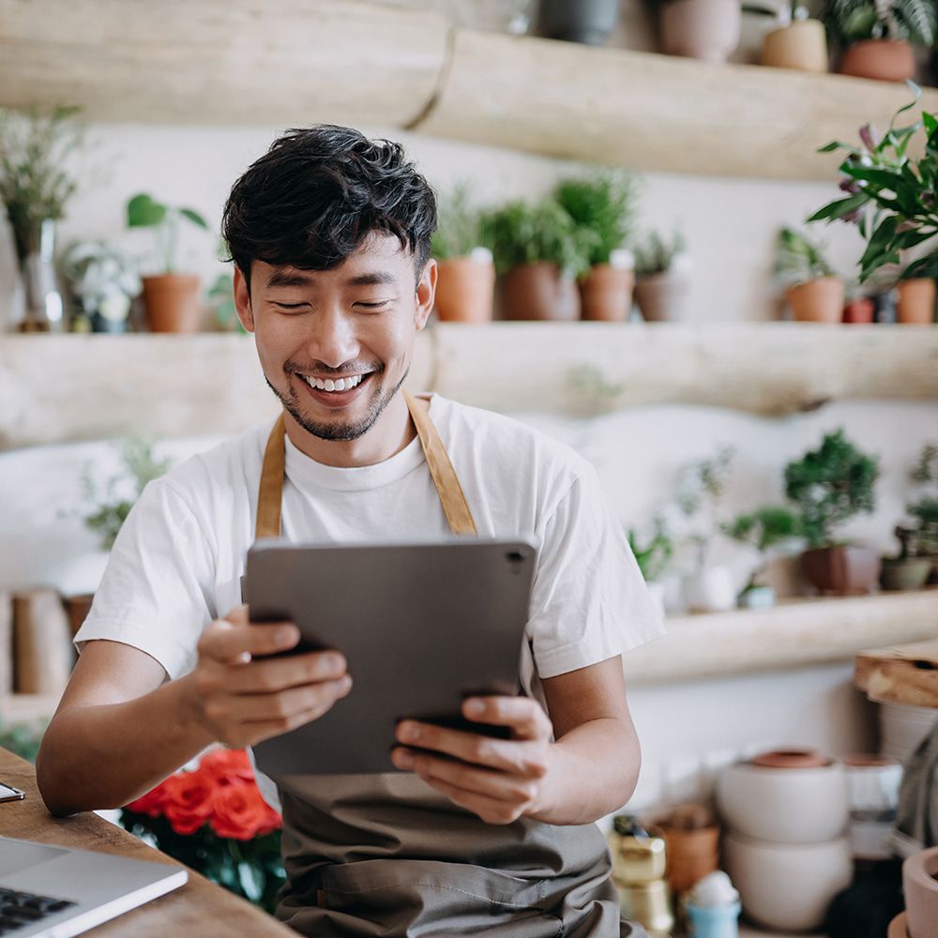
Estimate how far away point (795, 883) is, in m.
3.422
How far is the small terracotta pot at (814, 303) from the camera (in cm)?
370.1
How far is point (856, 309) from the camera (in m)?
3.809
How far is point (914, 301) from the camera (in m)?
3.877
